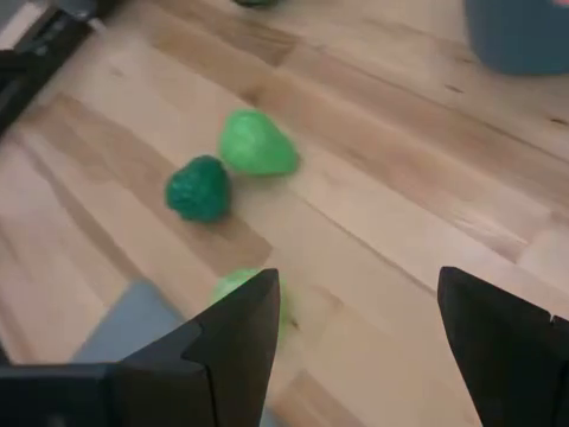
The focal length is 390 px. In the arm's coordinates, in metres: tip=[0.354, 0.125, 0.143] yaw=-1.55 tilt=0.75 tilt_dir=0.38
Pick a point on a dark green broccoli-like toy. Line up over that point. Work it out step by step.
Dark green broccoli-like toy: at (197, 191)
Spot straight below the gripper: (416, 319)
Error right in the image ≈ -0.154 m
Error up in the image ≈ 0.097 m
Image right, in the arm's axes = (cos(yaw), sin(yaw)) = (cos(-1.55), sin(-1.55)) = (0.021, -1.000)
Image up, in the arm's axes = (-sin(yaw), cos(yaw)) = (1.000, 0.021)
Move = error right × image right + error up × image up = -0.154 × (0.021, -1.000) + 0.097 × (1.000, 0.021) = (0.094, 0.156) m
Target = tip + move = (0.354, 0.125) + (0.094, 0.156) = (0.448, 0.281) m
Length of the move = √(0.094² + 0.156²) = 0.182 m
Lined up before the move (within 0.02 m)? 0.182 ≥ 0.02, so no
